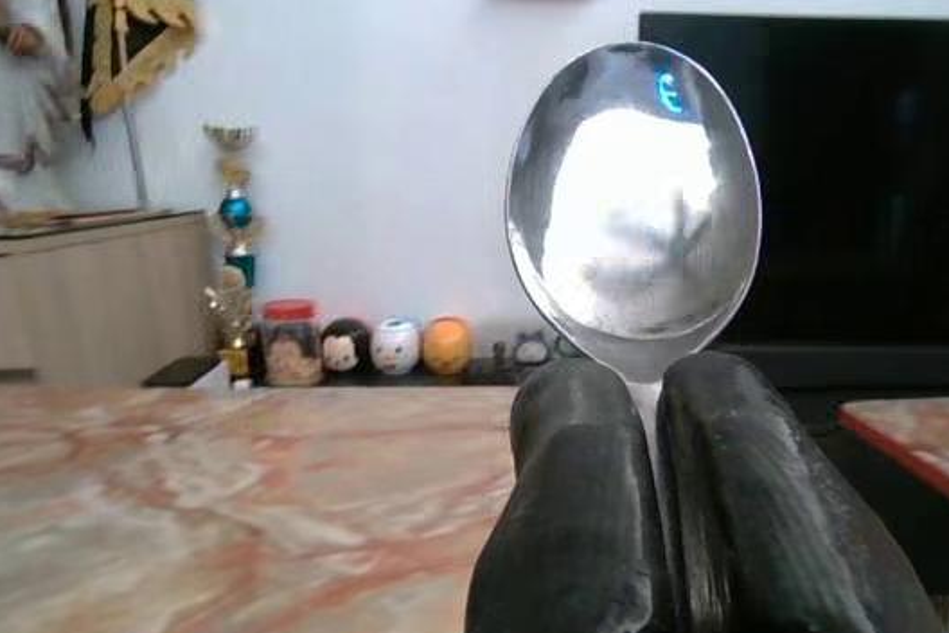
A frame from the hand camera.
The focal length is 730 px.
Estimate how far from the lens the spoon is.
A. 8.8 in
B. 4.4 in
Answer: B
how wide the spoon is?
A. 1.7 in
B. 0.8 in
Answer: A
